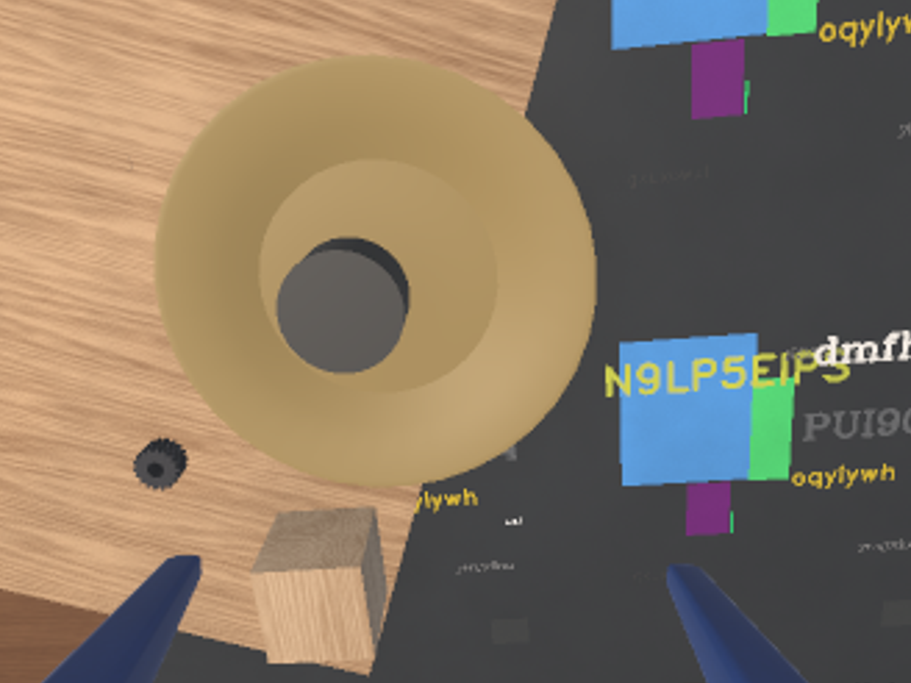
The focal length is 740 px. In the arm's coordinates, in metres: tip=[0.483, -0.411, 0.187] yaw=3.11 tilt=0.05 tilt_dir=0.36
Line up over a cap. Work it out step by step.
Cap: at (343, 306)
Going straight down, the gripper lands at: (461, 268)
Error right in the image ~ -0.047 m
Error up in the image ~ -0.011 m
Image right, in the arm's axes = (cos(yaw), sin(yaw)) = (cos(3.11), sin(3.11)) = (-1.000, 0.032)
Image up, in the arm's axes = (-sin(yaw), cos(yaw)) = (-0.032, -1.000)
Move = error right * image right + error up * image up = -0.047 * (-1.000, 0.032) + (-0.011) * (-0.032, -1.000) = (0.047, 0.009) m
Goal = tip + move = (0.483, -0.411) + (0.047, 0.009) = (0.530, -0.402) m
Length of the move = sqrt(0.047**2 + 0.009**2) = 0.048 m
Lined up before moving (within 0.02 m)? 0.048 >= 0.02, so no
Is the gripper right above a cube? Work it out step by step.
Cube: at (320, 587)
Going straight down, the gripper lands at: (461, 268)
Error right in the image ~ -0.056 m
Error up in the image ~ -0.135 m
Image right, in the arm's axes = (cos(yaw), sin(yaw)) = (cos(3.11), sin(3.11)) = (-1.000, 0.032)
Image up, in the arm's axes = (-sin(yaw), cos(yaw)) = (-0.032, -1.000)
Move = error right * image right + error up * image up = -0.056 * (-1.000, 0.032) + (-0.135) * (-0.032, -1.000) = (0.060, 0.133) m
Goal = tip + move = (0.483, -0.411) + (0.060, 0.133) = (0.543, -0.278) m
Length of the move = sqrt(0.060**2 + 0.133**2) = 0.146 m
Lined up (within 0.02 m)? 0.146 >= 0.02, so no
